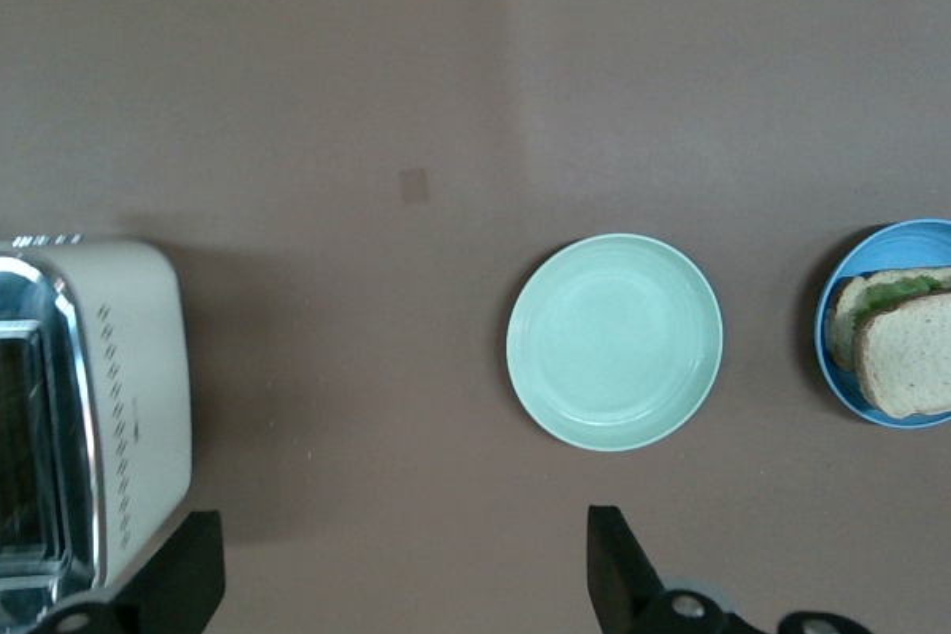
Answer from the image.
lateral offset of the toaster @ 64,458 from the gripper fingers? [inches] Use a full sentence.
The lateral move that lines the hand up with the toaster @ 64,458 is 8.9in left.
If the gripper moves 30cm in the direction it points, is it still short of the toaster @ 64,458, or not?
No.
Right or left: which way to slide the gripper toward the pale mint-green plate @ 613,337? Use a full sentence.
Relative to the gripper, the pale mint-green plate @ 613,337 is on the right.
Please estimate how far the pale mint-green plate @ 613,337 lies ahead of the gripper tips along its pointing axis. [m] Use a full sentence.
The remaining forward travel before the fingers are even with the pale mint-green plate @ 613,337 is 0.402m.
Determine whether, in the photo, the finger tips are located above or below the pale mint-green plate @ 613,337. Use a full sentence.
The finger tips appear below the pale mint-green plate @ 613,337 in the photo.
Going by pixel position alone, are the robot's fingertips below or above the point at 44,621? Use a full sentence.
In the picture, the robot's fingertips are above the point at 44,621.
